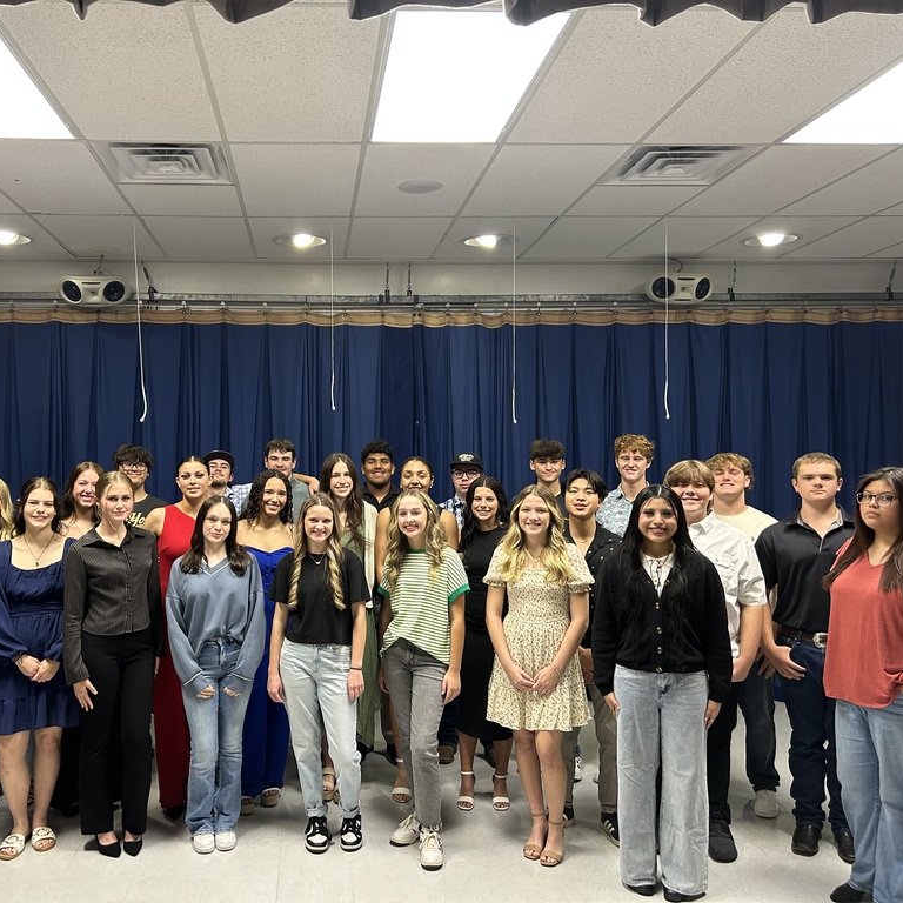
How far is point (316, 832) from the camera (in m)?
4.04
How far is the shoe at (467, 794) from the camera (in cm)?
452.0
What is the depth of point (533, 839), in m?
4.04
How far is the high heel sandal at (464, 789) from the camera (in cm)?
452.0
